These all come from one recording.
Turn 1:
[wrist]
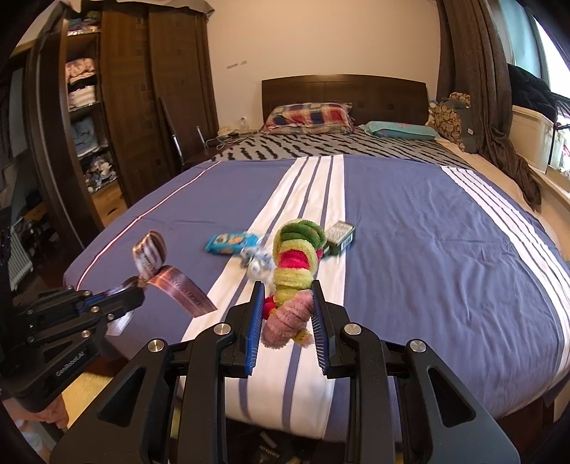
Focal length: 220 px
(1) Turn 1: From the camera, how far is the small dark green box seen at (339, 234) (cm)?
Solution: 36.0 centimeters
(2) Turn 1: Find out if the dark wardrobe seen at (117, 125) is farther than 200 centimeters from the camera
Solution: Nope
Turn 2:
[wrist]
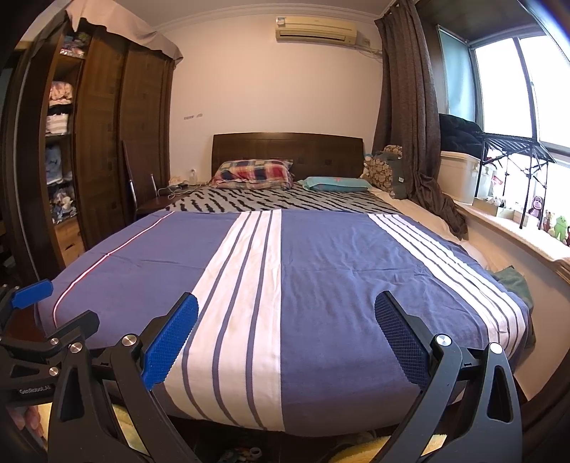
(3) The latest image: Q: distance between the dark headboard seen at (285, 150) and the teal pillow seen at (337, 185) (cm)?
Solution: 66.2 centimeters
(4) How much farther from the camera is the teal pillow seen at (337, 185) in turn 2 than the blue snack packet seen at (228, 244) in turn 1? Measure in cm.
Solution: 127.1 centimeters
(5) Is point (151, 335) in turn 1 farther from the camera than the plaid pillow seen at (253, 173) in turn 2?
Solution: Nope
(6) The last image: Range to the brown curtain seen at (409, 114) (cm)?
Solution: 128.8 centimeters
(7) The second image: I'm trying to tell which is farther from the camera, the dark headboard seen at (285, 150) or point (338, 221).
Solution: The dark headboard seen at (285, 150)
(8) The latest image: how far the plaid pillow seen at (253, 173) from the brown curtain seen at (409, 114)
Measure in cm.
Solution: 133.9 centimeters
